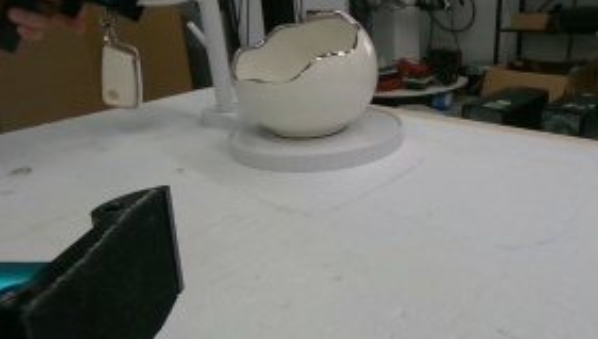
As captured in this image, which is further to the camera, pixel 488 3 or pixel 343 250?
pixel 488 3

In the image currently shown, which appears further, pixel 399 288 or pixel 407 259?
pixel 407 259

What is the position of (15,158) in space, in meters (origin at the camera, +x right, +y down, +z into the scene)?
(-0.284, -0.010, 0.499)

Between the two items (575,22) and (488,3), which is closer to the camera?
(575,22)

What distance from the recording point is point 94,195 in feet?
1.254

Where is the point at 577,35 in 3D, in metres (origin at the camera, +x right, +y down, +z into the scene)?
(1.676, -0.810, 2.634)

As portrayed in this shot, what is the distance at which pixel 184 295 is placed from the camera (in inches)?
9.48

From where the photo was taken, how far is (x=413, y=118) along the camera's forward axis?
501 mm

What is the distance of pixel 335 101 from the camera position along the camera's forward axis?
390 mm

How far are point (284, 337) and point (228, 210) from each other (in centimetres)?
14.3

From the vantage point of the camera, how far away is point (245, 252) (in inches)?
10.80

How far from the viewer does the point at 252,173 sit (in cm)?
39.1

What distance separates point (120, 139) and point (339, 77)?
27.2 centimetres

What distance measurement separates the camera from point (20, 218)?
355 mm

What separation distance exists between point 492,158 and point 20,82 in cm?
134.3

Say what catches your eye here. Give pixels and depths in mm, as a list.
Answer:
- hanging tag (120, 75): 493 mm
- bowl (305, 73): 374 mm

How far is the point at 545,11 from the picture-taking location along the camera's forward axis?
2.783 meters

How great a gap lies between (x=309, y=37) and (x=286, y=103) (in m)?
0.109
